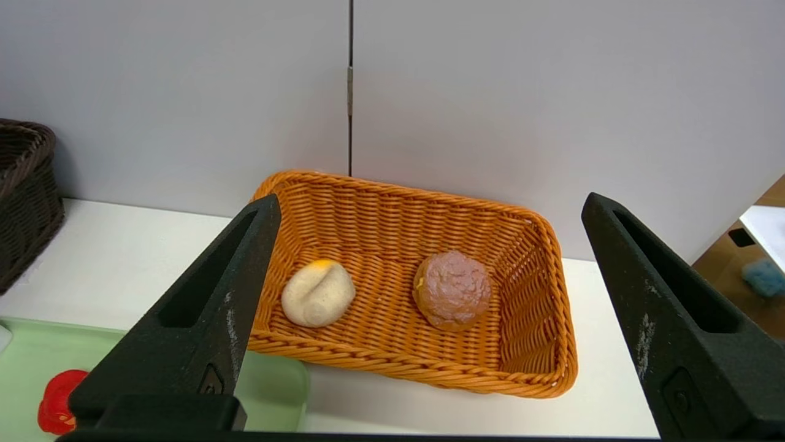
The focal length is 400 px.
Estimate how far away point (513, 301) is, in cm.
39.6
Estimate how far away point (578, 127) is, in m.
0.365
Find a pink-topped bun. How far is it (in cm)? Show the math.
Location: (453, 288)
Edges: (416, 274), (486, 309)
Size in the image = √((486 − 416)² + (309 − 274)²) = 78 px
Actual size ≈ 7.2 cm
Depth = focal length × actual size ÷ size in the image = 400 × 7.2 ÷ 78 = 36.9 cm
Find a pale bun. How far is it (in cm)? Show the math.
Location: (318, 292)
Edges: (287, 318), (348, 272)
Size in the image = √((348 − 287)² + (318 − 272)²) = 76 px
Actual size ≈ 6.8 cm
Depth = focal length × actual size ÷ size in the image = 400 × 6.8 ÷ 76 = 35.8 cm
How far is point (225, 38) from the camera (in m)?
0.334
